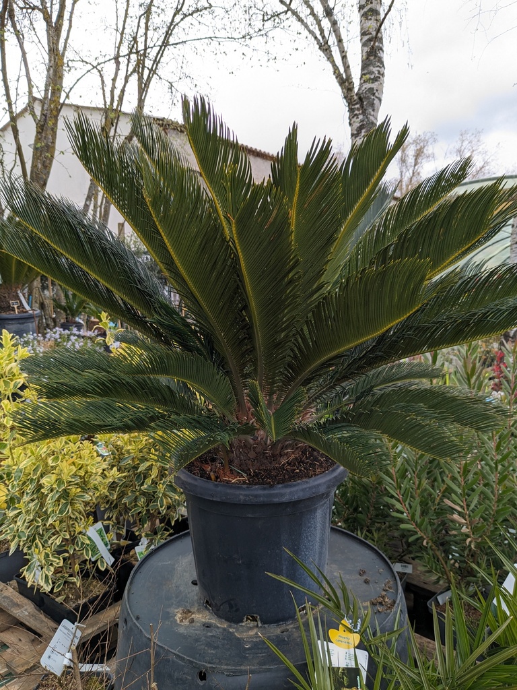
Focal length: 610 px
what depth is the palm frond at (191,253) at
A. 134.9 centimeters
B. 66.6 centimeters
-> A
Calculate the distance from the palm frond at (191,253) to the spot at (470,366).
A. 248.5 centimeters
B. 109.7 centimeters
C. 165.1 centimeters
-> B
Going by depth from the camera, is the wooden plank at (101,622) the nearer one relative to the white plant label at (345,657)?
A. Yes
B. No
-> B
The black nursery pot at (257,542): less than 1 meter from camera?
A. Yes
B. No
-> B
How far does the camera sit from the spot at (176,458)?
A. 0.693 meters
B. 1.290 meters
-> B
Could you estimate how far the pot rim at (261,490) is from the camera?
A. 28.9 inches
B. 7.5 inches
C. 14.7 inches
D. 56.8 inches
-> D
